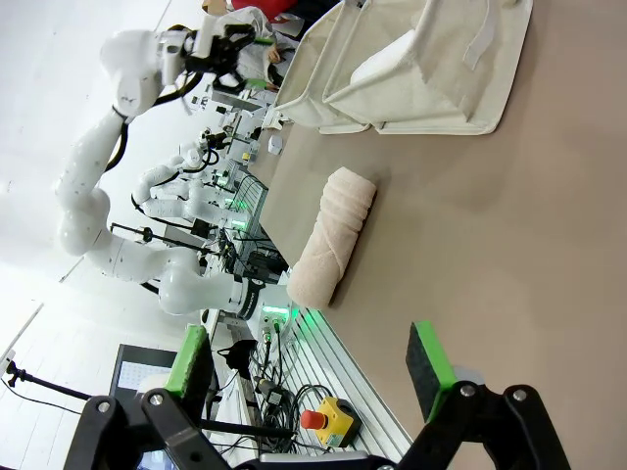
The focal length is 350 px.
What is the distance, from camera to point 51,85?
371.7 cm

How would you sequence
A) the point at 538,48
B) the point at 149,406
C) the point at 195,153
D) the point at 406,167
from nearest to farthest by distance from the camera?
the point at 149,406, the point at 538,48, the point at 406,167, the point at 195,153

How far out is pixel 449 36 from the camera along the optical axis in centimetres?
29.1

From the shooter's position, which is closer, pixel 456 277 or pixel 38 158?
pixel 456 277

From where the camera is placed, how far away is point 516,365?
0.25 m

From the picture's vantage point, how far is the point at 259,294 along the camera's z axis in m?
1.01

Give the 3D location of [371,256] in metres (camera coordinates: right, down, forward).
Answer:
(0.081, 0.020, 0.500)

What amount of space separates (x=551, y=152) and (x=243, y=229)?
73.34 inches

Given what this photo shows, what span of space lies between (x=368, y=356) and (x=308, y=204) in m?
0.44

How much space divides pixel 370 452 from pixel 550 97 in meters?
0.61

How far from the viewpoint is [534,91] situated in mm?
297

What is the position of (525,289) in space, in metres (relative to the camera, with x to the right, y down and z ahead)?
(0.178, 0.040, 0.263)

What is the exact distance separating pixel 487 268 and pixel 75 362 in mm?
3490

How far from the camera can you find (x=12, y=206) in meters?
3.90

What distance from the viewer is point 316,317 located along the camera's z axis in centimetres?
91.6

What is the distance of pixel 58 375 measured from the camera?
2.37 meters

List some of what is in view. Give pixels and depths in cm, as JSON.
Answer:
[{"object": "table", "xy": [509, 245], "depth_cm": 29.1}, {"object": "emergency-stop button", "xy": [323, 419], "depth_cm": 61.2}]

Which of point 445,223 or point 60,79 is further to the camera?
point 60,79
